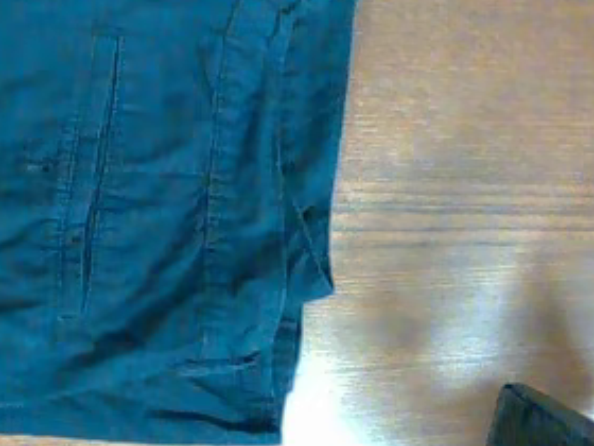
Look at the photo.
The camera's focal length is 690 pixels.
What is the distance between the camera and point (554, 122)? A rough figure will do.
45 cm

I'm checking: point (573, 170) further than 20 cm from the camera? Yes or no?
yes

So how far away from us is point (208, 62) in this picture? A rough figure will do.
33 cm

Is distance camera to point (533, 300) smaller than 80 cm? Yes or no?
yes

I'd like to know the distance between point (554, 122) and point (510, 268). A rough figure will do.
9 cm

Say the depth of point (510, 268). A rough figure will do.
45 cm

